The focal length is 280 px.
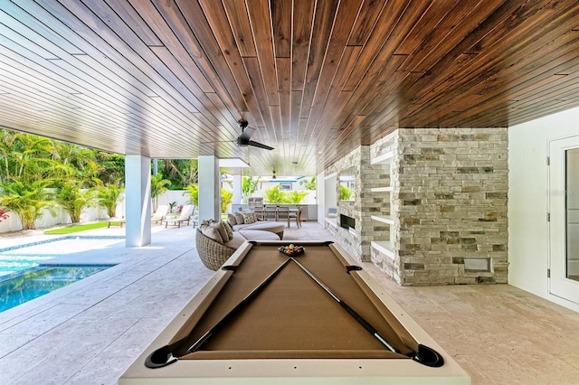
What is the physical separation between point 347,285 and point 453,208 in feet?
10.4

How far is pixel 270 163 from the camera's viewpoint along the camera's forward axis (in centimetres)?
913

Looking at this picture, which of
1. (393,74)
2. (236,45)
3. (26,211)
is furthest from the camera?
(26,211)

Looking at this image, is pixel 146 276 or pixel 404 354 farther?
pixel 146 276

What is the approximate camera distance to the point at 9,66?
2340mm

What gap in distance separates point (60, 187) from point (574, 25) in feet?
46.6

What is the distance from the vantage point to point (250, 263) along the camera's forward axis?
2928 millimetres

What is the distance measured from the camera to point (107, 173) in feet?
53.7

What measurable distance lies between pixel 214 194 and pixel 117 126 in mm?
3758

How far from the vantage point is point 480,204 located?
4.43m

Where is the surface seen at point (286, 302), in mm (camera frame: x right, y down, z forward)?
(-21, 732, 1853)

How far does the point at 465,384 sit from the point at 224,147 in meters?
5.96

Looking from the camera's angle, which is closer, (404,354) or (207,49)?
(404,354)

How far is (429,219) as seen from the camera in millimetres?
4465

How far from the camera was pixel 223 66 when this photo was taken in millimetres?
2336

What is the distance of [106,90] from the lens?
2.86 metres

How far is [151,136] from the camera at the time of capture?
512cm

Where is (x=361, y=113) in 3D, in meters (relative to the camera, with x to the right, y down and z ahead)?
(0.93, -1.03, 3.61)

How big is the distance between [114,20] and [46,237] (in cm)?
953

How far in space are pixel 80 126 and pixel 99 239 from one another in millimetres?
5519

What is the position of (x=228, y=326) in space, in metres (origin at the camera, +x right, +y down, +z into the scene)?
(-0.33, 0.72, 1.49)

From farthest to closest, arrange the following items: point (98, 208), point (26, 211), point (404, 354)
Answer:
point (98, 208) > point (26, 211) > point (404, 354)

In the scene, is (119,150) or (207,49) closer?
(207,49)
